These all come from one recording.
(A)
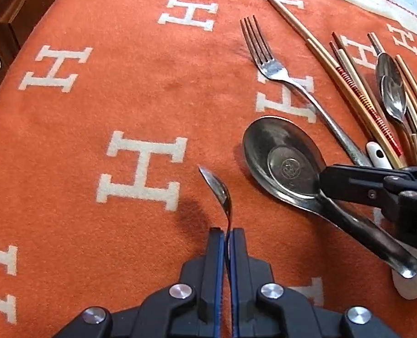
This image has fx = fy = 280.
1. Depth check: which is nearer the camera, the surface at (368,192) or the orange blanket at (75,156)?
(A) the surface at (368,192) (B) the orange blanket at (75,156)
A
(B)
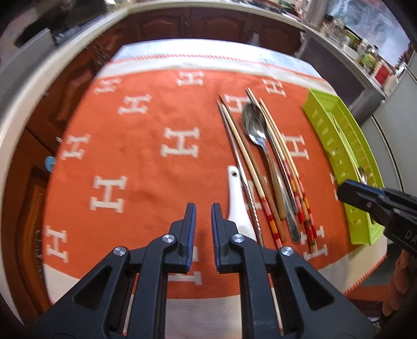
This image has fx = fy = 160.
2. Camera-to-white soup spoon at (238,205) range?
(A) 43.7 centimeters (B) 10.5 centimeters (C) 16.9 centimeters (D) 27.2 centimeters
C
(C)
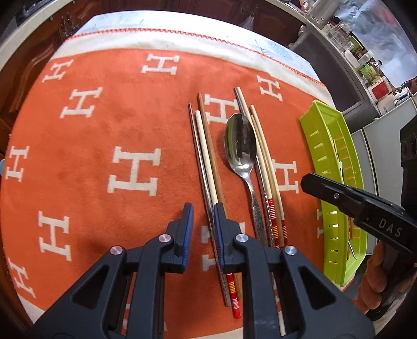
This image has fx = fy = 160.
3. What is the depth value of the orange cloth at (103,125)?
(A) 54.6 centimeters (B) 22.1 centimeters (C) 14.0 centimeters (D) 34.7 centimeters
C
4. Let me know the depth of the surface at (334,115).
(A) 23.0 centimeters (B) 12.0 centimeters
A
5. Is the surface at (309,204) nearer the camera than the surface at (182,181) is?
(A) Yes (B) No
B
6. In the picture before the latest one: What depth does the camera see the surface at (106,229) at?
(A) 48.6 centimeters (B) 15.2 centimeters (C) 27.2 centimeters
B
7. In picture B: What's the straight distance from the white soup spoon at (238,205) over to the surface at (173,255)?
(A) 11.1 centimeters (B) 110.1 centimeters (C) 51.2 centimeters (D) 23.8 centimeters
A
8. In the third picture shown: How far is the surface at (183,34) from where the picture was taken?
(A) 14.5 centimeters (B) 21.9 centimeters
B
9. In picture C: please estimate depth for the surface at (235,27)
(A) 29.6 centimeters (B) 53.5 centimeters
A
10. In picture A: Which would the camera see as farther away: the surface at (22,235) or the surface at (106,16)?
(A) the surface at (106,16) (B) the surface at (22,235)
A
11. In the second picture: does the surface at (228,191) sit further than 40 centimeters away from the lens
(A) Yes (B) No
B
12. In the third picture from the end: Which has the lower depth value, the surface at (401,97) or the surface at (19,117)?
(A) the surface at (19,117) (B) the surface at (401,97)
A
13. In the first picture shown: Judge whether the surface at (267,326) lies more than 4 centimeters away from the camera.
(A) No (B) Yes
B
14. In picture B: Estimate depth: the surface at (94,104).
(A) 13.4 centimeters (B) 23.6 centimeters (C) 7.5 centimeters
B
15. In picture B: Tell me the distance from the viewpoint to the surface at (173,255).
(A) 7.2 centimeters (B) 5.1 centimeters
A
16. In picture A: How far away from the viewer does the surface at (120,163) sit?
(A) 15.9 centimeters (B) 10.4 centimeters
A
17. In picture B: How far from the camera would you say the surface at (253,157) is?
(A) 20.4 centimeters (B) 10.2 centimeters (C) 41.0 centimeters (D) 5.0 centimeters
A
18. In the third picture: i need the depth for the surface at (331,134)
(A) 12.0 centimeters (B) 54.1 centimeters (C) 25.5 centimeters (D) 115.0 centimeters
C
